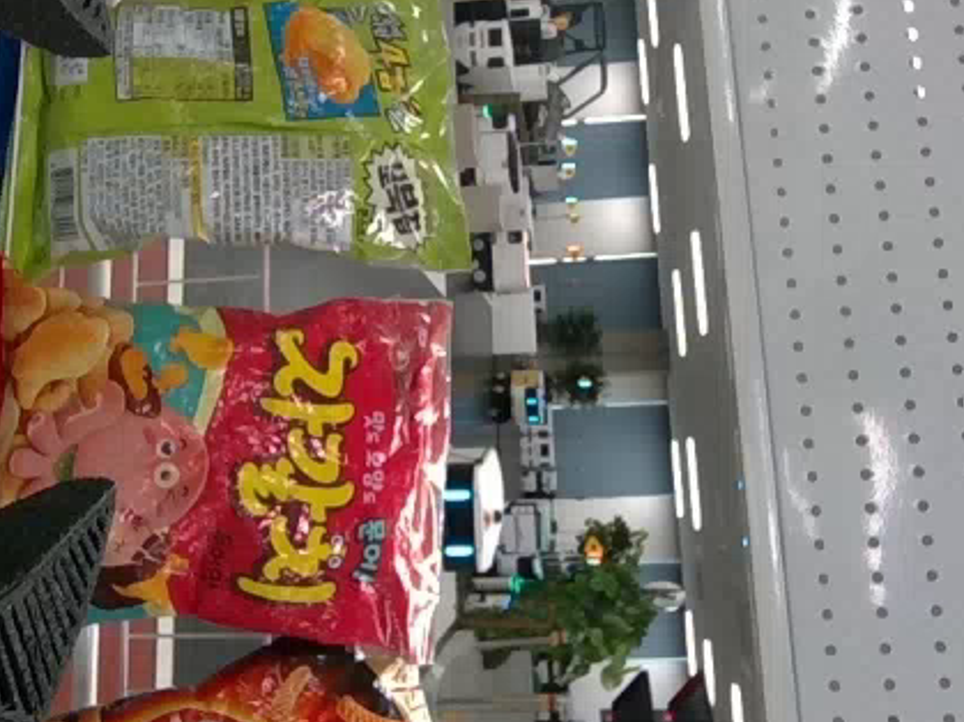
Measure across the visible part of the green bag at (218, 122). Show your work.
Physical size ≈ 20.5 cm
Endpoints: (40, 122), (452, 124)
Apparent size = √((452 - 40)² + (124 - 122)²) = 412 px
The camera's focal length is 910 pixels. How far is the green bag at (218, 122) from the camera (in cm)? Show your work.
Depth = focal length × physical size / apparent size = 910 × 20.5 / 412 = 45.3 cm
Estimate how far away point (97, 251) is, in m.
0.433
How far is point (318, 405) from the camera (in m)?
0.421
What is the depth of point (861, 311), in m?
0.454
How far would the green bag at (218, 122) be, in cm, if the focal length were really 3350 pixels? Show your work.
Depth = focal length × physical size / apparent size = 3350 × 20.5 / 412 = 166.7 cm
